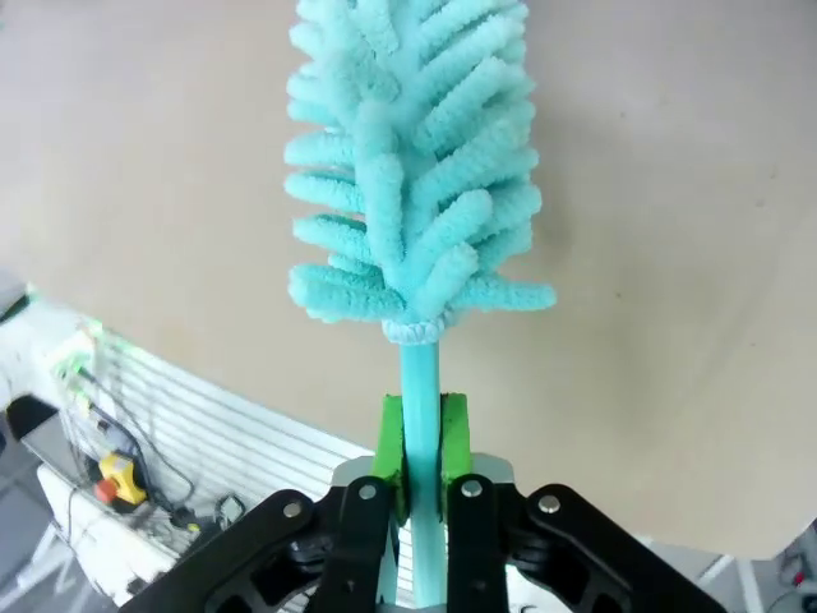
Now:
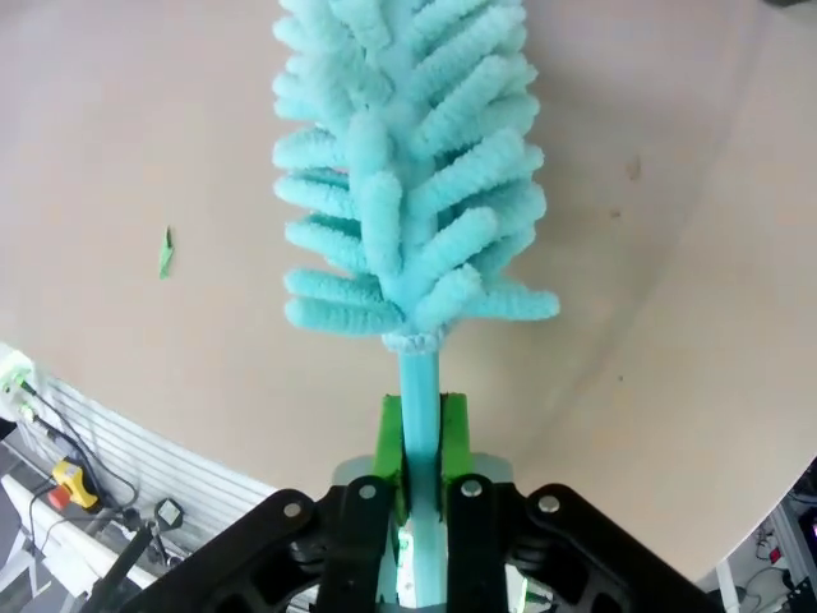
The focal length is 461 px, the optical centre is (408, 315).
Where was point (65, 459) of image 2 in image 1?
[115, 452]
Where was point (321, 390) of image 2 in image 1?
[492, 356]
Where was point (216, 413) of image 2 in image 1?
[362, 385]
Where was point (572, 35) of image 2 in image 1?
[735, 61]
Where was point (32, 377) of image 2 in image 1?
[91, 364]
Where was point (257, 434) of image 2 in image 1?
hidden
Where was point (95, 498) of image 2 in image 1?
[143, 494]
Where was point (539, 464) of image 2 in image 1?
[680, 426]
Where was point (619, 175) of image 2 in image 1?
[764, 173]
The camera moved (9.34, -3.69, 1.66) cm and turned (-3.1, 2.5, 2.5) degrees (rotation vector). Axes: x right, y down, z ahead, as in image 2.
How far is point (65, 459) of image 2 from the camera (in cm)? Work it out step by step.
Same point in image 1: (115, 452)
Lens distortion: too large to triangulate
Estimated depth ≈ 68.4 cm
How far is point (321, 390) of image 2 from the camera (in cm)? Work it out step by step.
Same point in image 1: (492, 356)
Lens distortion: small
With the camera's turn undone = (492, 356) rotated by (3.1, -2.5, -2.5) degrees = (472, 328)
Disparity in x = 472 - 321 = 151 px
Pixels from centre = 472 - 408 = 64 px
Depth = (focal length * move right - pixels from centre * move ahead) / disparity = (461 * 9.34 - 64 * 1.66) / 151 = (4305.74 - 106.24) / 151 = 4199.5 / 151 = 27.8 cm
